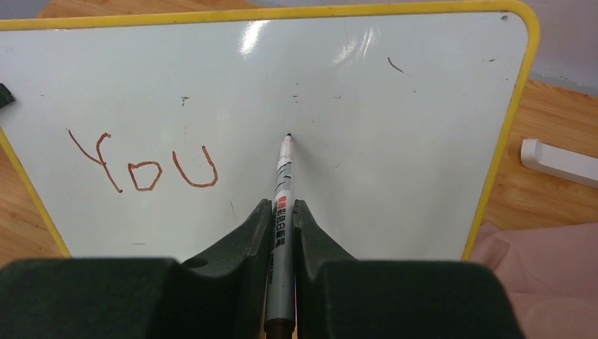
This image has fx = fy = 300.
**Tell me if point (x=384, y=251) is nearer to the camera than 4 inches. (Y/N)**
N

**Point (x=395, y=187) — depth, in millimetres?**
225 millimetres

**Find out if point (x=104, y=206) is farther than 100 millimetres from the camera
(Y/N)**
Y

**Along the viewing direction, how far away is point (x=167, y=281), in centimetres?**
3.5 centimetres

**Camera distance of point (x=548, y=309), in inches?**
8.2 inches

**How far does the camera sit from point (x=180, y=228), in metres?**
0.244 metres

